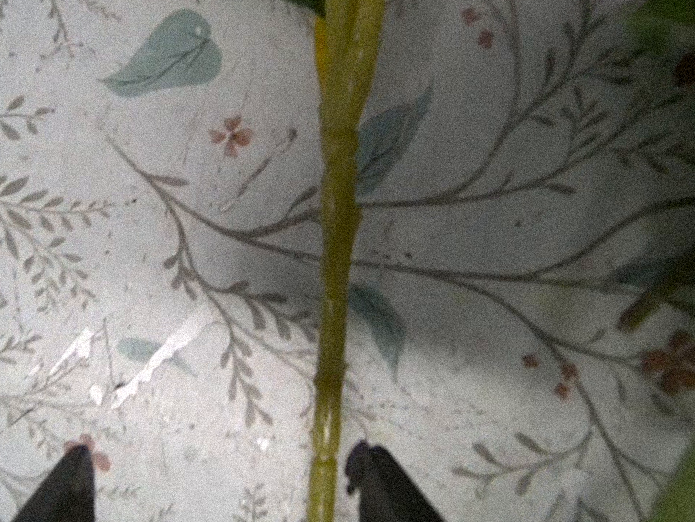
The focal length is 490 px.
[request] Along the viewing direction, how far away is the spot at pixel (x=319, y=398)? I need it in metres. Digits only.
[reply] 0.143
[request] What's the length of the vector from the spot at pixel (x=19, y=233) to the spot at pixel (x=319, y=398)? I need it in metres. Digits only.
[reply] 0.097
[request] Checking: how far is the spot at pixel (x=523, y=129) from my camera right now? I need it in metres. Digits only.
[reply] 0.134
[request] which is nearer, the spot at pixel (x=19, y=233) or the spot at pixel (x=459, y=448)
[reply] spot at pixel (x=19, y=233)
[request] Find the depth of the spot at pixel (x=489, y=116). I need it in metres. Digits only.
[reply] 0.132
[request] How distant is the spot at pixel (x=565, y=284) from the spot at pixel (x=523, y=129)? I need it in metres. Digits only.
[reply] 0.039
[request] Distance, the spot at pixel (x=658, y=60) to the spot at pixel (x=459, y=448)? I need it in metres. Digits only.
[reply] 0.104
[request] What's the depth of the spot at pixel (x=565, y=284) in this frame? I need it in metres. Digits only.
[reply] 0.144
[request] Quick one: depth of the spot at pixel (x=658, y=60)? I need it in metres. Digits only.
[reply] 0.133
